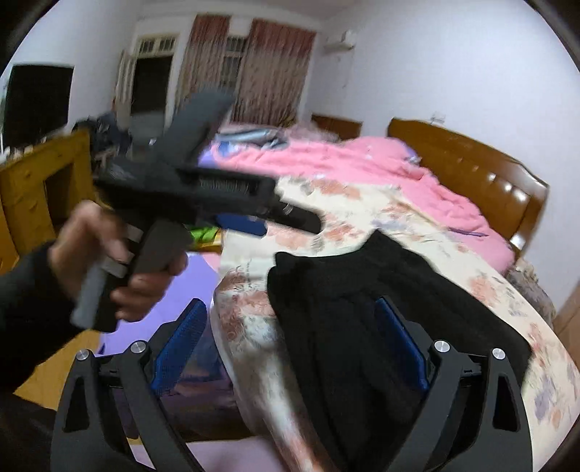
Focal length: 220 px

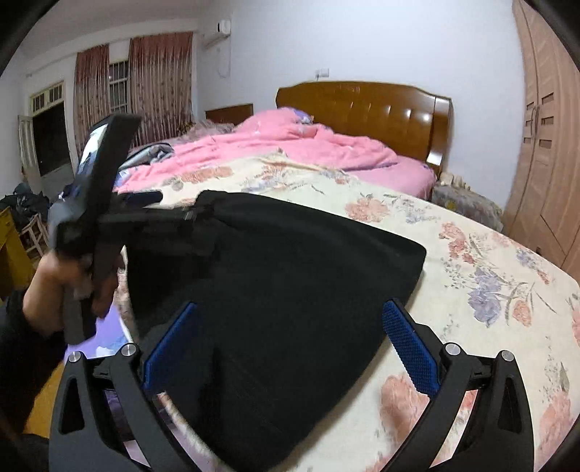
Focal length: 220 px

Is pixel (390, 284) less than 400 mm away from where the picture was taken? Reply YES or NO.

YES

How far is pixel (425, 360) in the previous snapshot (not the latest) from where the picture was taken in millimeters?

From the look of it, pixel (425, 360) in the previous snapshot (not the latest) is 62 mm from the camera.

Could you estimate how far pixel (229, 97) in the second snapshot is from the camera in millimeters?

The camera sees pixel (229, 97) in the second snapshot at a depth of 2856 mm.

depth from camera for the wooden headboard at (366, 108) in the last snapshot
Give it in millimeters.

The wooden headboard at (366, 108) in the last snapshot sits 1536 mm from the camera.

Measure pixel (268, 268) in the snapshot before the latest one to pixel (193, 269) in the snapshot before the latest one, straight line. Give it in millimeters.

Pixel (268, 268) in the snapshot before the latest one and pixel (193, 269) in the snapshot before the latest one sit about 182 mm from each other.

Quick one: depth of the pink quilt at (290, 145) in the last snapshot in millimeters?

The pink quilt at (290, 145) in the last snapshot sits 1187 mm from the camera.

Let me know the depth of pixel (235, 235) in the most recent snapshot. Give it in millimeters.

The estimated depth of pixel (235, 235) in the most recent snapshot from the camera is 251 mm.

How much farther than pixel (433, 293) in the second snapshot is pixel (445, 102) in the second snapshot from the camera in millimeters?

Taking pixel (433, 293) in the second snapshot as the reference, pixel (445, 102) in the second snapshot is farther away by 865 mm.

